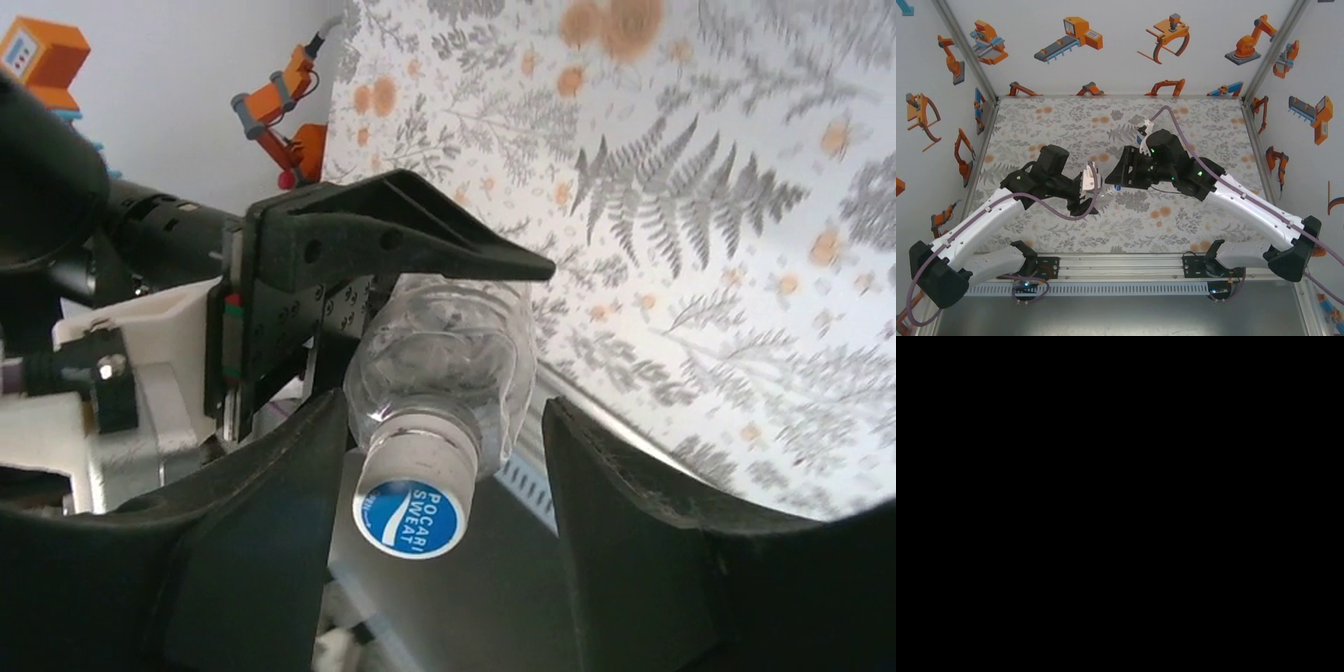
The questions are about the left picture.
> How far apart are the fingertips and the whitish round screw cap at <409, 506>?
Around 1.1 inches
